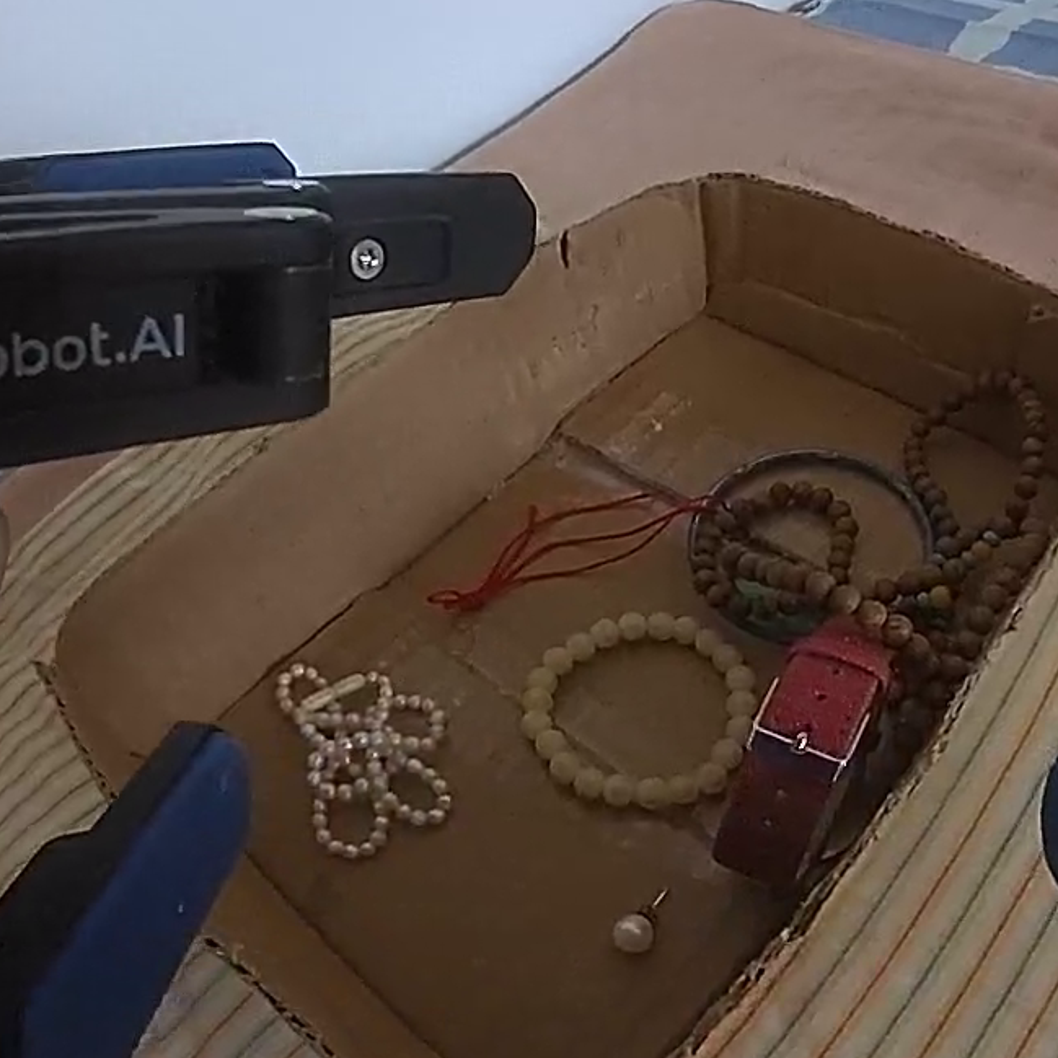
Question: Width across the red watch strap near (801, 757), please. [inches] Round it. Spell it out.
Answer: one inch

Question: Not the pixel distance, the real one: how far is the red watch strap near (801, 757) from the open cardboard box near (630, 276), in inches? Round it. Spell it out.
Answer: eight inches

